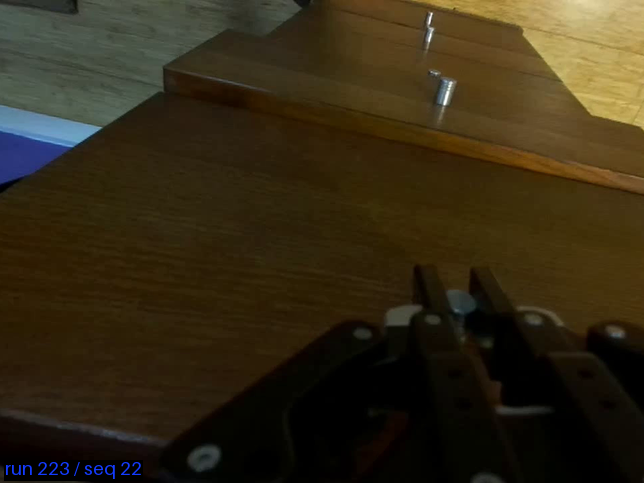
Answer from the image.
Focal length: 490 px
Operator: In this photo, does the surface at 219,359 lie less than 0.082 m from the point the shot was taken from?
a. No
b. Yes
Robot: a
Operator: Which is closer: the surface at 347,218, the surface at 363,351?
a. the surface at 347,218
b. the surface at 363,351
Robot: b
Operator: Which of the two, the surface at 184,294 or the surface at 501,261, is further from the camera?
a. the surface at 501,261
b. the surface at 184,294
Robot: a
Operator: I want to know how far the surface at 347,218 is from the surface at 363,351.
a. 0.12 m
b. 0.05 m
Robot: a
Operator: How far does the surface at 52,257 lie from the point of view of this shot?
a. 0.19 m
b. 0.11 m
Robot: a
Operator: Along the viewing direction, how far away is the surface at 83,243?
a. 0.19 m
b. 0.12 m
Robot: a
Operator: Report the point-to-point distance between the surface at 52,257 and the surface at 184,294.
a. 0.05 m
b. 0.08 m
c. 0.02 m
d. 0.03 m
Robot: a
